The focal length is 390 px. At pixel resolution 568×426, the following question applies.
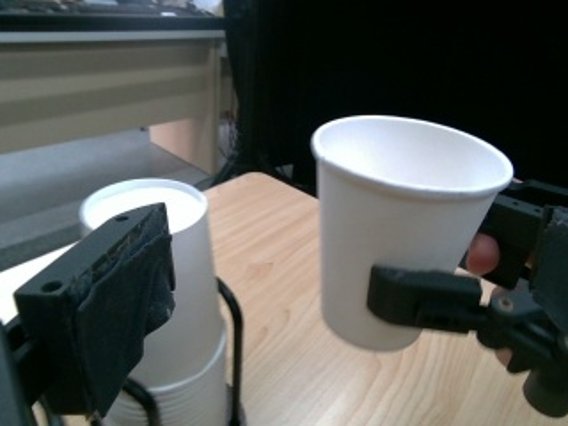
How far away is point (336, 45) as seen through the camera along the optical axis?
3.643 ft

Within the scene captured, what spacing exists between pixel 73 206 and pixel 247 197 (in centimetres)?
136.9

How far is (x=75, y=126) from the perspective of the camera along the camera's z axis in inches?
57.79

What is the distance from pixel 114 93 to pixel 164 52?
265 mm

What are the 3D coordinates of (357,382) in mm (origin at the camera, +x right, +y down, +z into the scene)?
(65, 150, 335)

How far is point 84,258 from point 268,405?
28.4cm

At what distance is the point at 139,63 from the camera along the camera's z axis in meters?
1.545

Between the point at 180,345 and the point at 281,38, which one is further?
the point at 281,38

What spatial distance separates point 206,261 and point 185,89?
1.705 metres

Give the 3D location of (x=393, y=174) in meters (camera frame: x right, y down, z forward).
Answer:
(0.053, -0.018, 0.182)

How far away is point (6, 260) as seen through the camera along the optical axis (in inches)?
54.13

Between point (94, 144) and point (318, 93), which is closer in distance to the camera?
point (318, 93)

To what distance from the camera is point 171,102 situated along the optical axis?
172.6 cm

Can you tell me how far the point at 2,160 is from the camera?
6.469ft

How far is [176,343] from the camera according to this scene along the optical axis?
7.65 inches

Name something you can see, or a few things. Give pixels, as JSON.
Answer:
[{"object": "dark wire holder", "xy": [236, 352]}]

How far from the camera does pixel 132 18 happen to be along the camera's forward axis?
1075 mm

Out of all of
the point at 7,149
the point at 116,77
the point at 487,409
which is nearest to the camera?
the point at 487,409
